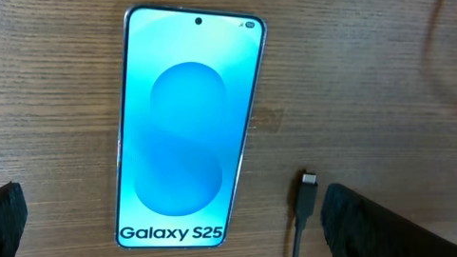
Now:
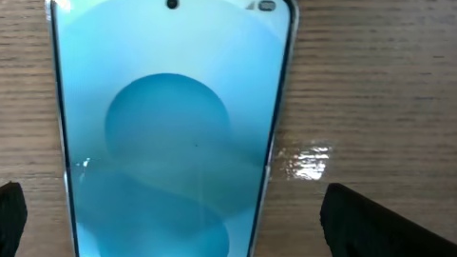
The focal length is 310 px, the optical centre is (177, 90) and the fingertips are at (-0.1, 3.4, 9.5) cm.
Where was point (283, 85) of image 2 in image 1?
[257, 72]
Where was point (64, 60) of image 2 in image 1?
[130, 54]
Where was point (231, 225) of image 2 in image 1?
[224, 163]
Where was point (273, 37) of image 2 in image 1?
[252, 43]
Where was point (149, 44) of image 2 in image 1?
[183, 44]
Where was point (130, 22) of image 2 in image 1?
[173, 31]
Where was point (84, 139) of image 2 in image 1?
[136, 105]
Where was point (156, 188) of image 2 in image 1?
[179, 138]
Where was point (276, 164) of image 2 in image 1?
[251, 123]
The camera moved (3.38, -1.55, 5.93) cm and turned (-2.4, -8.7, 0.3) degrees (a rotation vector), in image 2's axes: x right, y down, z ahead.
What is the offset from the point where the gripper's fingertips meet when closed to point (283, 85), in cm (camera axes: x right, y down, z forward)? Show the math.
Match in image 1: (257, 72)
Lens distortion: small
Corrected for the turn = (257, 72) rotated by (2.4, 8.7, -0.3) degrees = (310, 57)
Disparity in y = 57 − 85 = -28 px
Pixels from centre = 57 − 90 = -33 px
Depth = (focal length × move down − pixels from centre × move ahead) ÷ disparity = (310 × (-1.55) − (-33) × 5.93) ÷ (-28) = (-480.5 − (-195.69)) ÷ (-28) = -284.81 ÷ (-28) = 10.2 cm
Right of the camera = (x − centre x) × depth ÷ focal length = (283 − 177) × 10.2 ÷ 310 = 3.5 cm
Down from the camera = (y − centre y) × depth ÷ focal length = (85 − 90) × 10.2 ÷ 310 = -0.2 cm
Offset = (right, down, depth) − fingertips = (3.5, -0.2, 10.2) − (-0.1, 3.4, 9.5) = (3.6, -3.6, 0.7) cm
Between the fingers? no
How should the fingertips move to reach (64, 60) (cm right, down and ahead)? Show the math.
Match in image 1: (130, 54)
Lens distortion: small
Corrected for the turn = (130, 54) rotated by (2.4, 8.7, -0.3) degrees = (177, 41)
Disparity in x = 177 − 64 = 113 px
Pixels from centre = 177 − 177 = 0 px
Depth = (focal length × move right − pixels from centre × move ahead) ÷ disparity = (310 × 3.38 − 0 × 5.93) ÷ 113 = (1047.8 − 0) ÷ 113 = 1047.8 ÷ 113 = 9.3 cm
Right of the camera = (x − centre x) × depth ÷ focal length = (64 − 177) × 9.3 ÷ 310 = -3.4 cm
Down from the camera = (y − centre y) × depth ÷ focal length = (60 − 90) × 9.3 ÷ 310 = -0.9 cm
Offset = (right, down, depth) − fingertips = (-3.4, -0.9, 9.3) − (-0.1, 3.4, 9.5) = (-3.3, -4.3, -0.2) cm
Between the fingers? no
